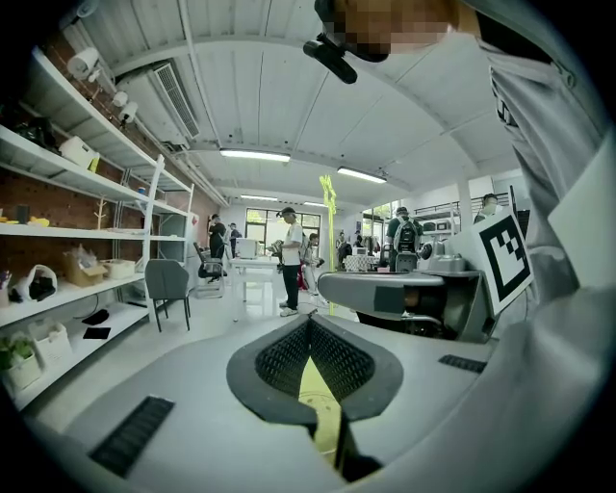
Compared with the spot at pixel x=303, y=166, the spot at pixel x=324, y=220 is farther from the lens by 2.01 metres.
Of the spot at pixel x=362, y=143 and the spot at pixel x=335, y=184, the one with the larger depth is the spot at pixel x=335, y=184.
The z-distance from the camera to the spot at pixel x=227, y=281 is 3.63 metres.
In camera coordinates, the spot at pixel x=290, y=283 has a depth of 2.15 metres.
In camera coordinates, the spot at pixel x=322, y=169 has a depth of 3.57 metres.
